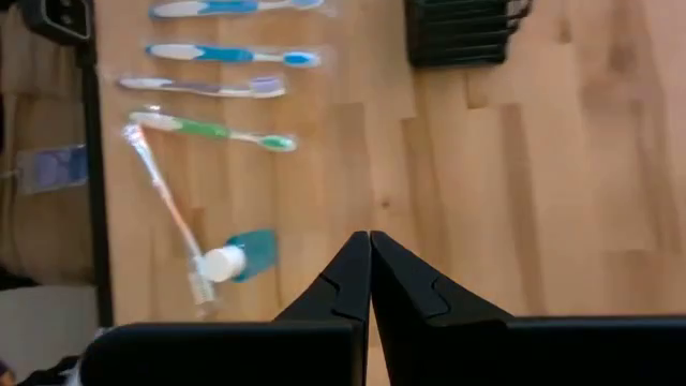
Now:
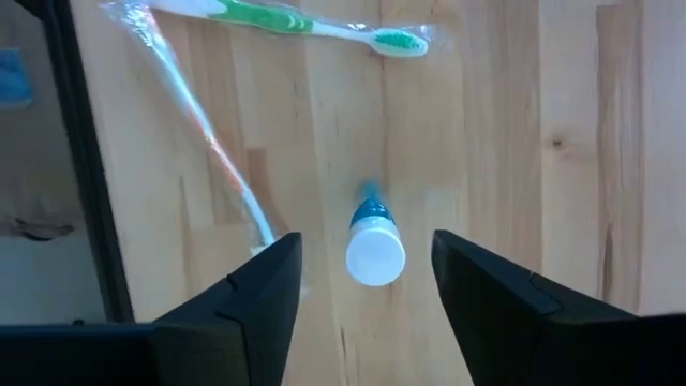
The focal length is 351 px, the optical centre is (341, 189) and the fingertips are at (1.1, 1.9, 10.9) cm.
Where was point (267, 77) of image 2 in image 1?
[205, 164]
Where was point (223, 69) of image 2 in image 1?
[180, 160]
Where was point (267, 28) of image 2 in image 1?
[204, 136]
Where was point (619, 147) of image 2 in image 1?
[425, 207]
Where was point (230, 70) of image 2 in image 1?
[184, 160]
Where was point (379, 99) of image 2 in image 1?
[271, 177]
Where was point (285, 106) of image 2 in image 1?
[215, 181]
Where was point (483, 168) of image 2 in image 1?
[338, 220]
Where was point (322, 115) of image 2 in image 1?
[236, 186]
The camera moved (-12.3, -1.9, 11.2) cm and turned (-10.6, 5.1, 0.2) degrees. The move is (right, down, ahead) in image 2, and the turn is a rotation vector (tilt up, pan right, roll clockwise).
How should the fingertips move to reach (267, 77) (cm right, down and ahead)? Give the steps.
Same point in image 1: (205, 164)
Lens distortion: small
With the camera's turn undone = (205, 164) rotated by (10.6, -5.1, -0.2) degrees = (162, 95)
Disparity in x = 162 - 267 = -105 px
Pixels from centre = 162 - 341 = -179 px
Depth = (focal length × move right - pixels from centre × move ahead) / disparity = (351 × (-12.3) - (-179) × 11.2) / (-105) = (-4317.3 - (-2004.8)) / (-105) = -2312.5 / (-105) = 22.0 cm
Right of the camera = (x - centre x) × depth / focal length = (267 - 341) × 22.0 / 351 = -4.6 cm
Down from the camera = (y - centre y) × depth / focal length = (77 - 189) × 22.0 / 351 = -7.0 cm
From the fingertips = (right, down, depth) - fingertips = (-4.6, -7.0, 22.0) - (1.1, 1.9, 10.9) = (-5.7, -8.9, 11.1) cm
Between the fingers? no
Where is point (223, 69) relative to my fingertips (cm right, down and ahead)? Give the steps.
Same point in image 1: (180, 160)
Lens distortion: small
With the camera's turn undone = (180, 160) rotated by (10.6, -5.1, -0.2) degrees = (134, 90)
Disparity in x = 134 - 223 = -89 px
Pixels from centre = 134 - 341 = -207 px
Depth = (focal length × move right - pixels from centre × move ahead) / disparity = (351 × (-12.3) - (-207) × 11.2) / (-89) = (-4317.3 - (-2318.4)) / (-89) = -1998.9 / (-89) = 22.5 cm
Right of the camera = (x - centre x) × depth / focal length = (223 - 341) × 22.5 / 351 = -7.6 cm
Down from the camera = (y - centre y) × depth / focal length = (69 - 189) × 22.5 / 351 = -7.7 cm
From the fingertips = (right, down, depth) - fingertips = (-7.6, -7.7, 22.5) - (1.1, 1.9, 10.9) = (-8.7, -9.6, 11.6) cm
Between the fingers? no
